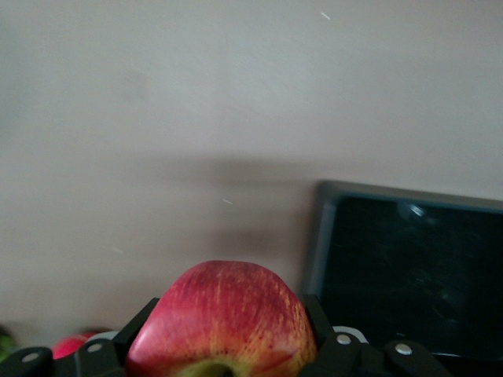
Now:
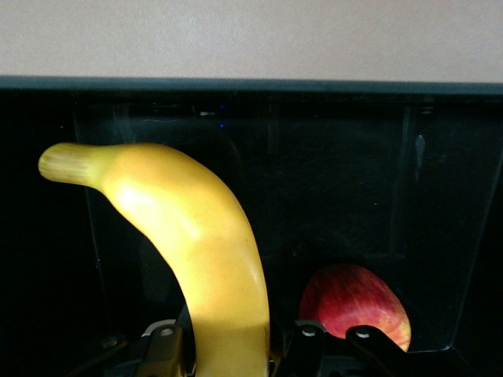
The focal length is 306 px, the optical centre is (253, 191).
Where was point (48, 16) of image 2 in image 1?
[323, 139]
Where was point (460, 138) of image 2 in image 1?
out of view
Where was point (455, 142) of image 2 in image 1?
out of view
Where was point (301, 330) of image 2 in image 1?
on the gripper
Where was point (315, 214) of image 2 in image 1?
[436, 258]
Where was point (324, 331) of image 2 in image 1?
on the gripper
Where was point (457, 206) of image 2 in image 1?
out of view
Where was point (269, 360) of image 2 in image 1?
on the gripper
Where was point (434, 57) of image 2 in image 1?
out of view
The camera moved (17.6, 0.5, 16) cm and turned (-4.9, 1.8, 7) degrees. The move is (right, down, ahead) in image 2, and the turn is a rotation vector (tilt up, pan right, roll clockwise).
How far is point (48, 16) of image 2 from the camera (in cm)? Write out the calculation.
In image 1: (323, 139)
Lens distortion: small
Corrected for the turn = (323, 139) rotated by (4.9, -1.8, -7) degrees = (306, 104)
Parallax in x = 306 − 48 = 258 px
Pixels from centre = 306 − 253 = 53 px
Depth = (focal length × move right − pixels from centre × move ahead) / parallax = (306 × 17.6 − 53 × 16) / 258 = (5385.6 − 848) / 258 = 4537.6 / 258 = 17.6 cm
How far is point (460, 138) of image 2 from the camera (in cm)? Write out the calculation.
In image 1: out of view, so can't triangulate
Estimated depth ≈ 21.6 cm
